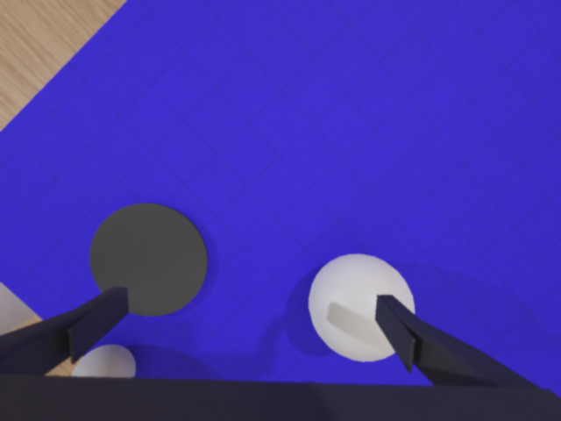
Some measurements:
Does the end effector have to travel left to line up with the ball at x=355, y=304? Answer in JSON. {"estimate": false}
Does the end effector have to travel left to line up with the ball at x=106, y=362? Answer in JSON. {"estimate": true}
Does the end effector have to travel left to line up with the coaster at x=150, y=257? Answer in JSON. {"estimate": true}
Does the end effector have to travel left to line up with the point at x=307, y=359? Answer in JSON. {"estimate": false}
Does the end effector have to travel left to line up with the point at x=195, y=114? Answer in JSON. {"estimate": true}
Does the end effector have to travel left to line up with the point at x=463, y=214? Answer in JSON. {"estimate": false}
